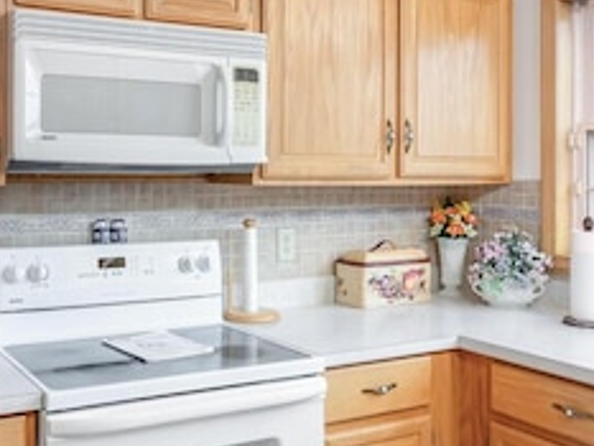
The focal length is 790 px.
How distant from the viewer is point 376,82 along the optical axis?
8.41 feet

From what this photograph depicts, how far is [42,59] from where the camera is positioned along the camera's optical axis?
185 cm

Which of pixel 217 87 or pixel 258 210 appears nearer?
pixel 217 87

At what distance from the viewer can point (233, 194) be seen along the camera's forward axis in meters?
2.64

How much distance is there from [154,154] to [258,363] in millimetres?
605

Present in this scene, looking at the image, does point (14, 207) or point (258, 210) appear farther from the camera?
point (258, 210)

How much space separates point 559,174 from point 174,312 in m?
1.45

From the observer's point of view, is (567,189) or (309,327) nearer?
(309,327)

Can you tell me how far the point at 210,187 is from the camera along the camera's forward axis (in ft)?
8.42

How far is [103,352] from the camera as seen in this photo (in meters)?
1.99

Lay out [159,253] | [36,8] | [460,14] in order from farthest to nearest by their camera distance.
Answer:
[460,14] → [159,253] → [36,8]

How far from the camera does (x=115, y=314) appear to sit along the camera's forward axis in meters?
2.22

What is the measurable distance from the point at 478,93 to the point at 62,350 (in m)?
1.70

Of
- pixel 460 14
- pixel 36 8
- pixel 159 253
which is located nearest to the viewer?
pixel 36 8

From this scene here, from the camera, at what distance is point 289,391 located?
193 cm

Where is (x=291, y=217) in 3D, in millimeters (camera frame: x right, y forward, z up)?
(-29, 2773, 22)

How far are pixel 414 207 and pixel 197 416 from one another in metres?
1.55

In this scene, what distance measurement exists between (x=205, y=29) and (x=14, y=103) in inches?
23.0

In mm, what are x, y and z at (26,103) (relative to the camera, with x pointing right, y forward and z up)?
(-657, 1828, 291)

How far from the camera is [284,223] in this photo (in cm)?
275

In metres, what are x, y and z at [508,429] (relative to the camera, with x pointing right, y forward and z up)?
(0.57, 2.27, -0.56)

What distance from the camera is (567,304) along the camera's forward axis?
283 centimetres

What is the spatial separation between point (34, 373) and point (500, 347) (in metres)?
1.24
